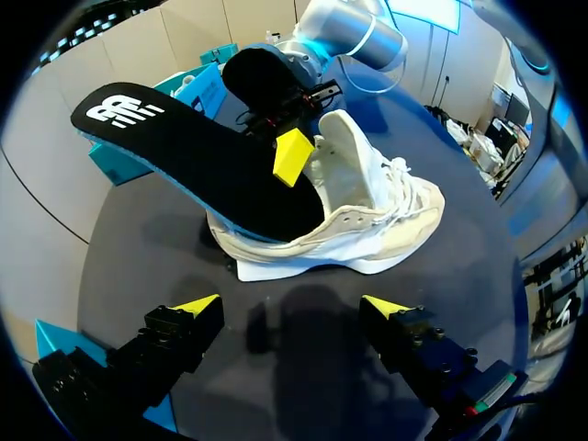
<question>closer one? the surface at 157,312 / the surface at 394,148</question>
<answer>The surface at 157,312</answer>
<question>farther from camera: the surface at 294,126 than the surface at 319,346?</question>
<answer>No</answer>
<question>Give the depth of the surface at 157,88 relative to the camera. Round it.</question>
<answer>44 centimetres</answer>
<question>Checking: how far is the surface at 157,312 from the surface at 394,148? Round it.</question>
<answer>42 centimetres</answer>
<question>Can you tell me whether the surface at 244,302 or the surface at 236,233 is closer to the camera?</question>
<answer>The surface at 236,233</answer>
